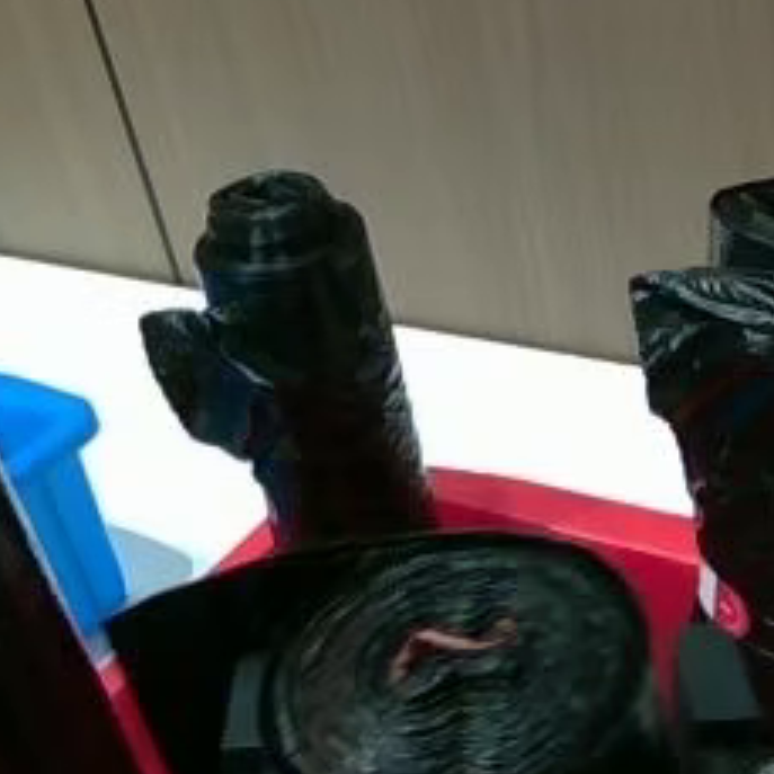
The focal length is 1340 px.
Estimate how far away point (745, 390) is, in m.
0.220
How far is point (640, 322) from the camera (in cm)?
23.3
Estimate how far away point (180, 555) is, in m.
0.460
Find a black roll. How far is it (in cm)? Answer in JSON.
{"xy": [278, 373], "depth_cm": 28.0}
